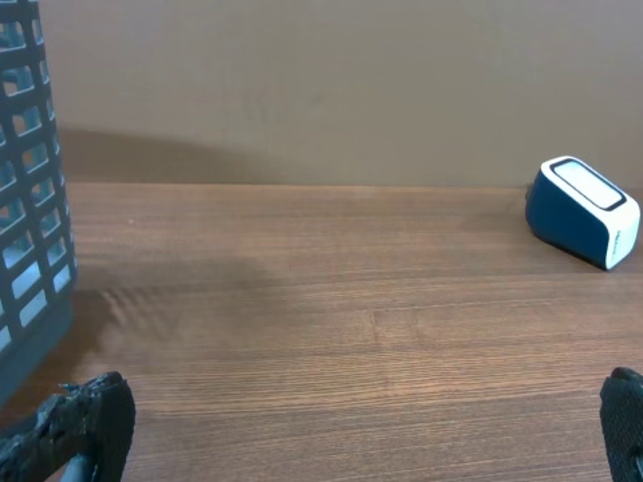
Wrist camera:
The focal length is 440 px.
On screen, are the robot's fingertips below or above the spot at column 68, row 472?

Above.

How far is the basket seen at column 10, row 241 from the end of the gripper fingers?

266 millimetres.

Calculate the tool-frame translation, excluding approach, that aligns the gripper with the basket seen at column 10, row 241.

213 millimetres to the left and 38 millimetres down.

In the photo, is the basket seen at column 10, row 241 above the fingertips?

Yes.

